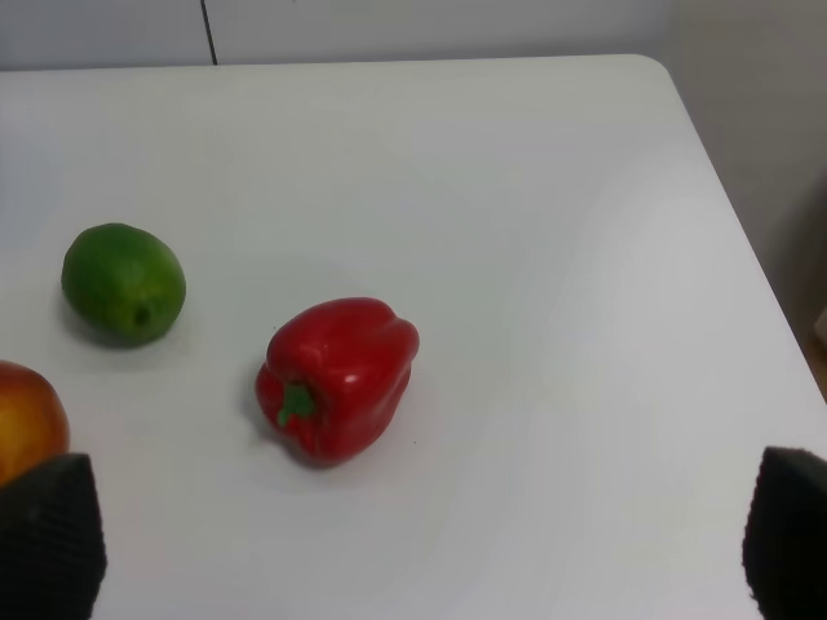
Q1. Robot, is the pomegranate @ (x=26, y=421) under 70 centimetres from your finger tips? Reply YES or NO.
A1. YES

